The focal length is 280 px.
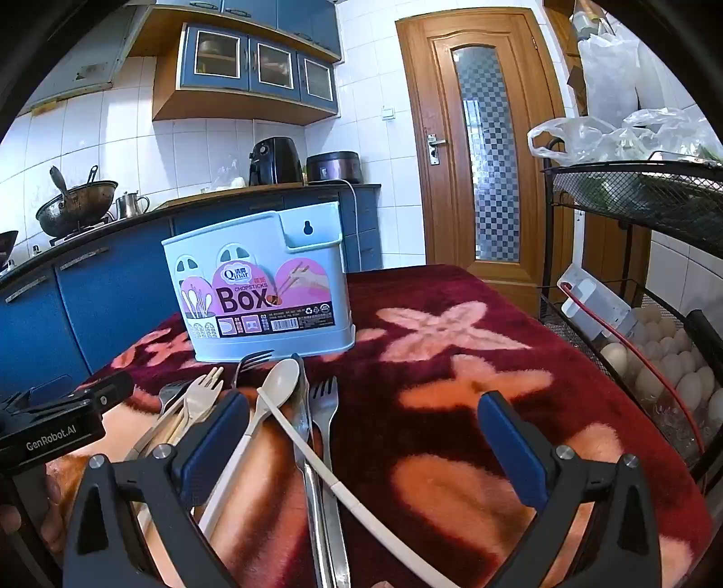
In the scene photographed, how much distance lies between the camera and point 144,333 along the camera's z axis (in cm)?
58.9

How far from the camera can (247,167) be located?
43.36 inches

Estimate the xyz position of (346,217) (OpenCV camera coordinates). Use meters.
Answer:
(-0.079, -0.490, 1.351)

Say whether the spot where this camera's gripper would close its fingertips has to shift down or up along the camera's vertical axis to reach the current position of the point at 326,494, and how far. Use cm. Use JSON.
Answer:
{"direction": "down", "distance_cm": 5.2}

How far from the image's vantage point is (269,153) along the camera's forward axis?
1.085 m

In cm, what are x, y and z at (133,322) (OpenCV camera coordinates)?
(-61.1, 2.2, 55.7)

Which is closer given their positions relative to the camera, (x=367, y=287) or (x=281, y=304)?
(x=281, y=304)

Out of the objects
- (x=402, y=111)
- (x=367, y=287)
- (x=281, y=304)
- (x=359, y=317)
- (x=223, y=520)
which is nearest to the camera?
(x=223, y=520)

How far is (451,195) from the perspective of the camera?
135.1 cm

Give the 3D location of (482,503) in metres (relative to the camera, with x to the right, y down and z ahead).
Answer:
(0.056, 0.088, 0.098)

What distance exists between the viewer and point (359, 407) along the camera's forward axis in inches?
6.99

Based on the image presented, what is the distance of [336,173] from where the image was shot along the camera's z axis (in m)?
1.377

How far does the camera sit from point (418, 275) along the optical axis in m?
0.475

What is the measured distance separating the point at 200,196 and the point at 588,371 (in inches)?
35.96

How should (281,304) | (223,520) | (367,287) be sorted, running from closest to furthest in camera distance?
(223,520) → (281,304) → (367,287)

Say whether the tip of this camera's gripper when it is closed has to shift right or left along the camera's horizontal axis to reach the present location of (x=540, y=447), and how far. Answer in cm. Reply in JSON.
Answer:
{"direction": "right", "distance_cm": 5.4}

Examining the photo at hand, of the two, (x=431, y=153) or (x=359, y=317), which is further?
(x=431, y=153)

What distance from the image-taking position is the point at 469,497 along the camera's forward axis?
4.06 inches

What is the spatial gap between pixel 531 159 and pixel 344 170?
1.019m

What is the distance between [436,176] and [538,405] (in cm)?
147.7

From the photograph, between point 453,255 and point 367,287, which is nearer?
point 367,287

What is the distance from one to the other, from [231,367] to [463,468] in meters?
0.224

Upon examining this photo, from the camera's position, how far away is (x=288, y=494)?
4.59 inches

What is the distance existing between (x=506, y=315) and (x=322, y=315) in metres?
0.208

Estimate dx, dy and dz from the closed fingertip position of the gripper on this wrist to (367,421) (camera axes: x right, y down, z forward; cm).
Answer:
(0.2, 3.0, 3.5)

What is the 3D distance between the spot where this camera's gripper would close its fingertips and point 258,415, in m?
0.081

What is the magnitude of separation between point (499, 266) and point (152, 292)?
1.563 m
